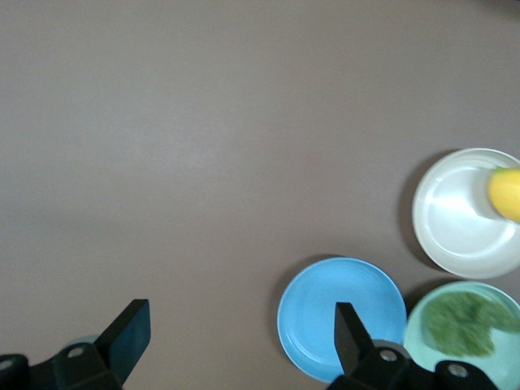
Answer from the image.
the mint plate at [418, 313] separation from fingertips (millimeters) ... 425
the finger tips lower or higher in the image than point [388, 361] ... higher
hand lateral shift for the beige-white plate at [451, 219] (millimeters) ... right by 305
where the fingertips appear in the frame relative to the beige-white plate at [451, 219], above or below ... below
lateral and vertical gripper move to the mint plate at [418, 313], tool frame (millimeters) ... right by 252; down by 144
